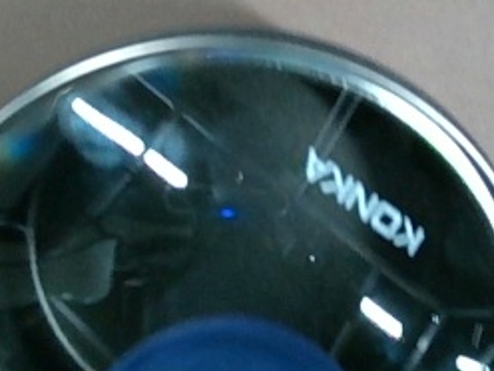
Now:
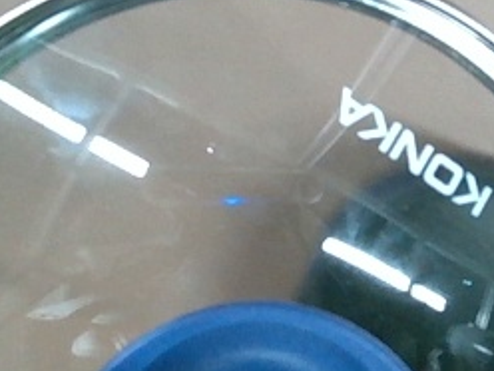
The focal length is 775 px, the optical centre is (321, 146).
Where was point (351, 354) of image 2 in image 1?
moved
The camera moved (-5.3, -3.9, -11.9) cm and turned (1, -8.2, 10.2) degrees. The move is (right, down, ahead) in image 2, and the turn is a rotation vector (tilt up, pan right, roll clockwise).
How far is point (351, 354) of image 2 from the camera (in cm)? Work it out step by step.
In image 1: it moved, so can't triangulate
Depth: about 13.6 cm
